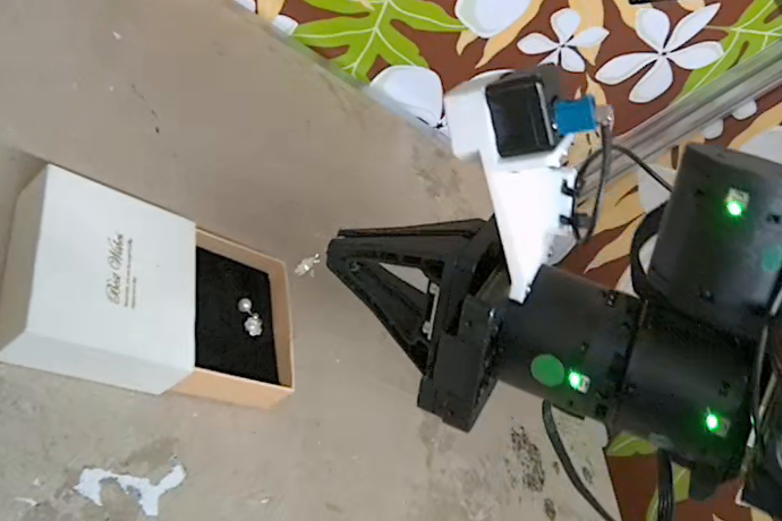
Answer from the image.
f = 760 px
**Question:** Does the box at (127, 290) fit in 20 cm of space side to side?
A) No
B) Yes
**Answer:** B)

